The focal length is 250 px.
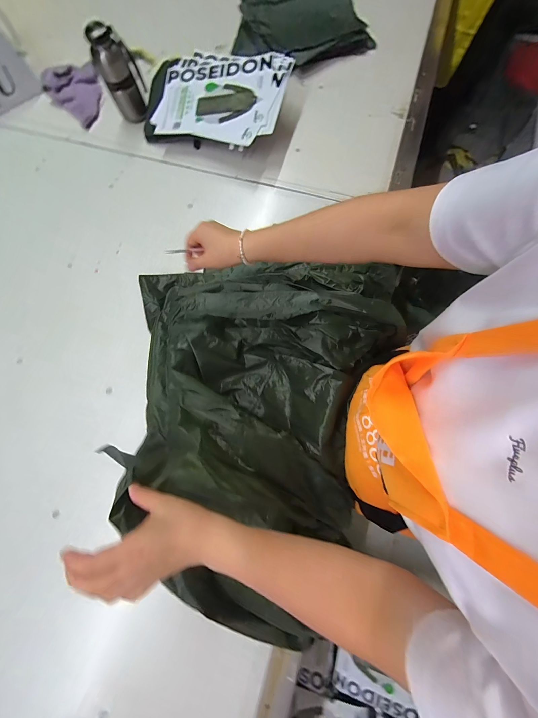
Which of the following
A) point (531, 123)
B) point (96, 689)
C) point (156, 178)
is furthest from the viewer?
point (531, 123)

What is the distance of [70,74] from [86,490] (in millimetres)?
1095

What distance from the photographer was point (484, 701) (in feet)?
0.510

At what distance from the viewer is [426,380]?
9.99 inches

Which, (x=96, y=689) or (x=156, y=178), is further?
(x=156, y=178)

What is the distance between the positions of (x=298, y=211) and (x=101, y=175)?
0.530 metres

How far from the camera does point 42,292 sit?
1.974ft

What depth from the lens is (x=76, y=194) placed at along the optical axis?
2.210ft

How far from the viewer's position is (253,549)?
28.6 centimetres

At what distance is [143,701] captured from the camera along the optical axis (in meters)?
0.440

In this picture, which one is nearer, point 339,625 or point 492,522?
point 492,522

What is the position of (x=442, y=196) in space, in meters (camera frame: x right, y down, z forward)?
(0.160, -0.149, 0.234)

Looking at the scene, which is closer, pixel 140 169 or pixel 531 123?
pixel 140 169

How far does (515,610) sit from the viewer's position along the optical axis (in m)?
0.142

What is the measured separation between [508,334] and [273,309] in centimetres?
37.6

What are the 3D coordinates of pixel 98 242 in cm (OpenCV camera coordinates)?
(-41.8, -28.6, 62.3)

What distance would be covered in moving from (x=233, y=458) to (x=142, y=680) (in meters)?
0.437

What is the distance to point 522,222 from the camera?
18.0 centimetres

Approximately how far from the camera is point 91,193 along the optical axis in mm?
669

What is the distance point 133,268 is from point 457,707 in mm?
780

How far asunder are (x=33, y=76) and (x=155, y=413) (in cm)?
104.0

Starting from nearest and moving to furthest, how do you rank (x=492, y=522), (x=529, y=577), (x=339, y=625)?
(x=529, y=577) < (x=492, y=522) < (x=339, y=625)

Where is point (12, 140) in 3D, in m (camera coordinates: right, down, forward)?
(-0.698, -0.594, 0.692)
